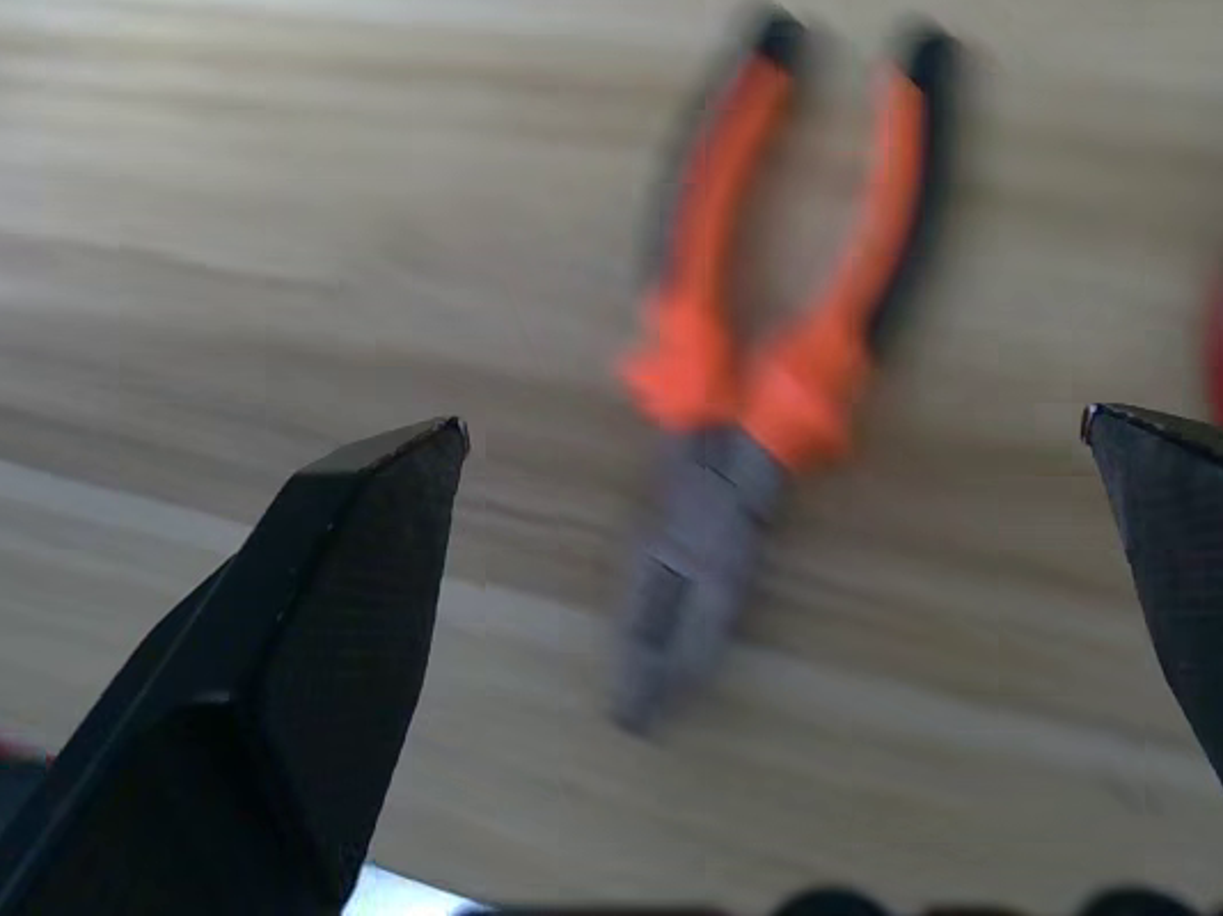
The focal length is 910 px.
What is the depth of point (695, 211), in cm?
18.9
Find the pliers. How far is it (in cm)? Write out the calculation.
Position in the image: (747, 422)
Opposite edges: (645, 323), (853, 406)
Size in the image = √((853 − 645)² + (406 − 323)²) = 224 px
Actual size ≈ 4.5 cm
Depth = focal length × actual size ÷ size in the image = 910 × 4.5 ÷ 224 = 18.3 cm
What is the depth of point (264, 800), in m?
0.064
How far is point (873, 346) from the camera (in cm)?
17.7
